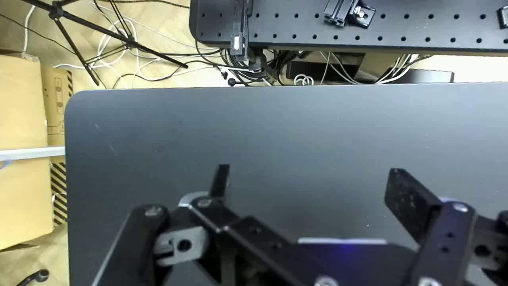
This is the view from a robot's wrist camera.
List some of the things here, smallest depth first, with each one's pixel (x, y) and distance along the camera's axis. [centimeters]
cardboard box: [26, 212], 136.2 cm
cardboard box: [57, 86], 152.6 cm

